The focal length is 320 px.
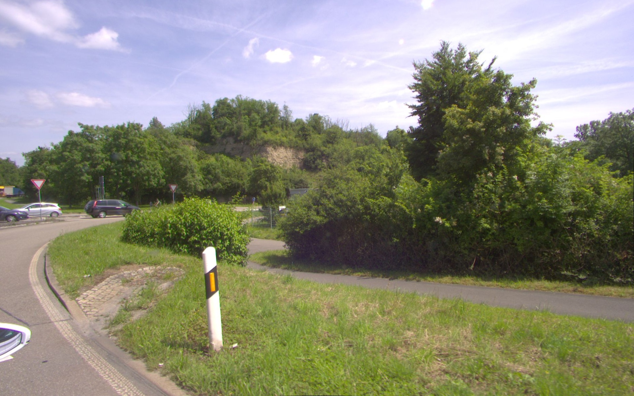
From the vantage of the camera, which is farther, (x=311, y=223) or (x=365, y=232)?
(x=311, y=223)

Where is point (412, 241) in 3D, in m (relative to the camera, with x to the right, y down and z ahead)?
(3.56, 1.35, 12.09)

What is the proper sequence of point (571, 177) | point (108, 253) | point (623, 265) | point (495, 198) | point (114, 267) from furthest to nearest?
point (495, 198) → point (571, 177) → point (623, 265) → point (108, 253) → point (114, 267)

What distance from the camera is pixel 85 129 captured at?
48.2m

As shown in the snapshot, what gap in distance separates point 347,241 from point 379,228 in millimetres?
1809

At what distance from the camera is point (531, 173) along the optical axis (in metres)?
10.1

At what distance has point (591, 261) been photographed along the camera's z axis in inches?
361

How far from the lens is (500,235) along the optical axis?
10487 mm

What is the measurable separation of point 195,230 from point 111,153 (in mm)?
52856

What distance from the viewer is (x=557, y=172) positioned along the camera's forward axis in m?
9.66

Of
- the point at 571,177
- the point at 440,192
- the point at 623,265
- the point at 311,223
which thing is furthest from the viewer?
the point at 311,223

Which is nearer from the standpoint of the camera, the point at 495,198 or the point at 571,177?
the point at 571,177

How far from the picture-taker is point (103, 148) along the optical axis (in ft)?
160

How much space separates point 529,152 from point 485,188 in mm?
2150

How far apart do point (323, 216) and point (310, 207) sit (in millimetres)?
1635

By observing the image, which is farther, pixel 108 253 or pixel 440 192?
pixel 440 192

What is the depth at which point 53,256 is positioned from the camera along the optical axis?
826cm

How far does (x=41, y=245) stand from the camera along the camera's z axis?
11792 millimetres

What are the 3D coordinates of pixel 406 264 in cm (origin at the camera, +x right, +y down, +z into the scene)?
(333, 219, 1213)

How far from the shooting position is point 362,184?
15871 millimetres

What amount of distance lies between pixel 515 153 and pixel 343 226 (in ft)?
23.6

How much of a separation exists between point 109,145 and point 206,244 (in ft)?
169

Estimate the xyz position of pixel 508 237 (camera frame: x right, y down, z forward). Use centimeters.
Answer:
(609, 102, 1033)
